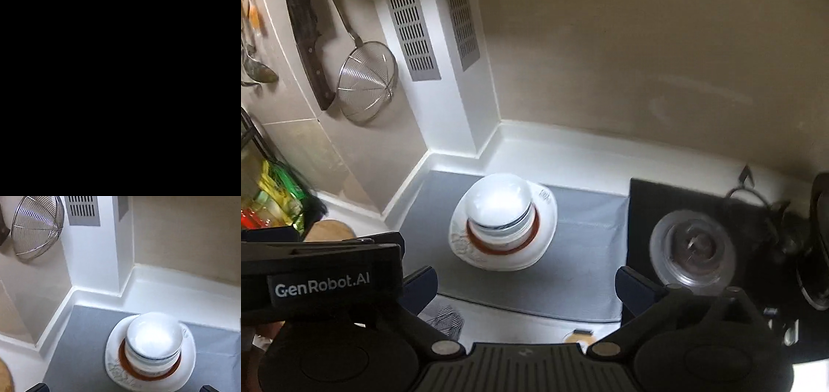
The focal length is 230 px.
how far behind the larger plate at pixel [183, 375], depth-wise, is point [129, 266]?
21.1 cm.
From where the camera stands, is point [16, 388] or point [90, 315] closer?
Point [16, 388].
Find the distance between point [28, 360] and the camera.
55.6 cm.
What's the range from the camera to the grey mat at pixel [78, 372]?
52.3 cm.
